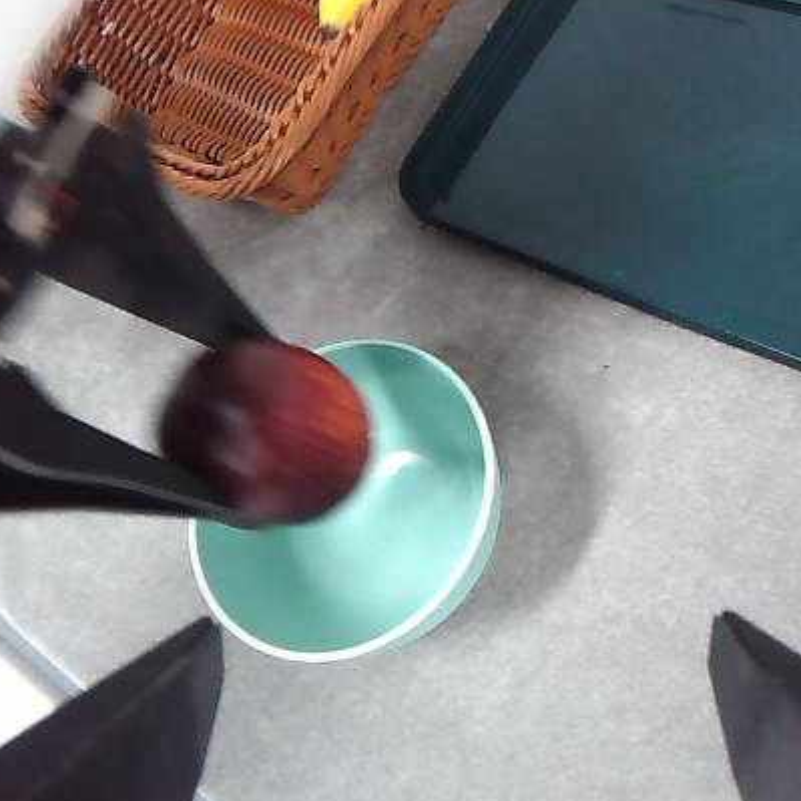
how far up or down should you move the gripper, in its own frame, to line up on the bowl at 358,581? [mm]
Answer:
down 116 mm
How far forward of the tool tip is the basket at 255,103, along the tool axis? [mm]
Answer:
410 mm
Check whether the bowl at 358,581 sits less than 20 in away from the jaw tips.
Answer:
yes
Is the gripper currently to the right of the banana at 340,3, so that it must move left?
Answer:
yes
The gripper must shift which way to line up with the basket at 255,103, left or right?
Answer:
left
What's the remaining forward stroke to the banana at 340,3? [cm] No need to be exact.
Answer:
37 cm
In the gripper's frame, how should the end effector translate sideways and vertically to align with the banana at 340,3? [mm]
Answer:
left 59 mm; up 103 mm
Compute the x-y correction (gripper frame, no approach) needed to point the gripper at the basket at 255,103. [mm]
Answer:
left 112 mm; up 58 mm
